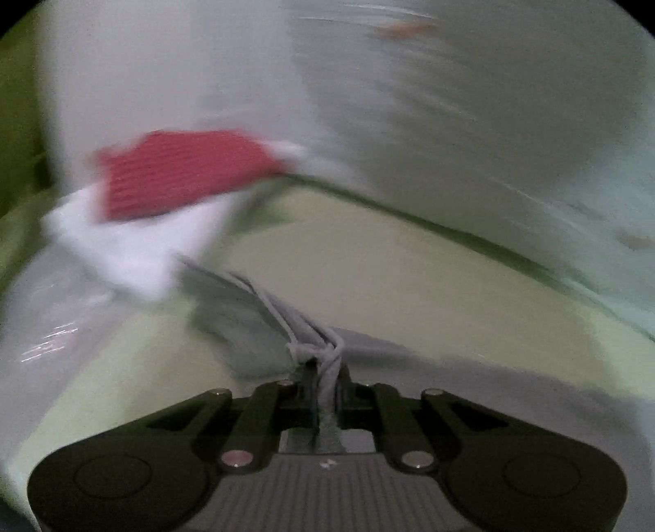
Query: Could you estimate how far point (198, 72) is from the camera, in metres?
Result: Approximately 0.481 m.
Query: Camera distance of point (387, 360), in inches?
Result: The depth is 10.6 in.
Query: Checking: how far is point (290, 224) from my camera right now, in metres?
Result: It's 0.437 m away.
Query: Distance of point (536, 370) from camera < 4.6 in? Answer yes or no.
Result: No.
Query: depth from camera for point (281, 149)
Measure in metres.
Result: Roughly 0.479 m.
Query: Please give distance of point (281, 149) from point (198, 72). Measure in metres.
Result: Best guess: 0.299 m.
